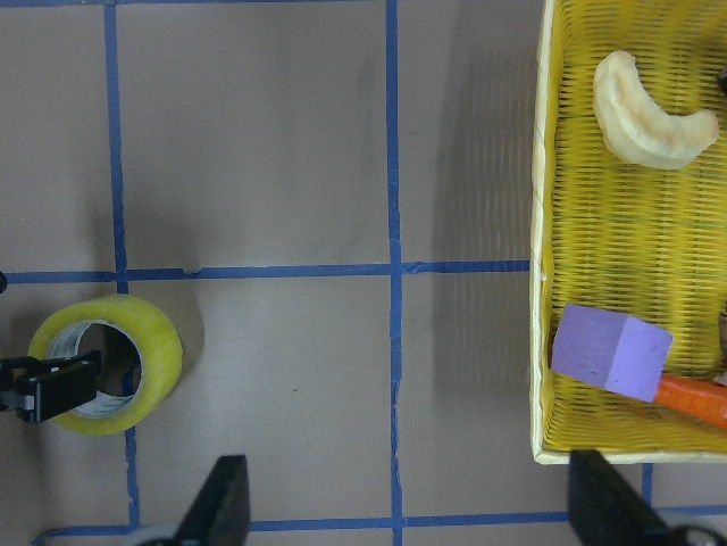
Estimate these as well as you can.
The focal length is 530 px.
Q: Lateral shift needed to align the end effector with the tape at pixel (109, 414)? Tell me briefly.
A: Roughly 9.0 inches left for the tape at pixel (109, 414).
Q: How far ahead of your fingertips is the tape at pixel (109, 414), counting only the way the gripper faces? Tell me briefly.
A: Something like 10.6 inches.
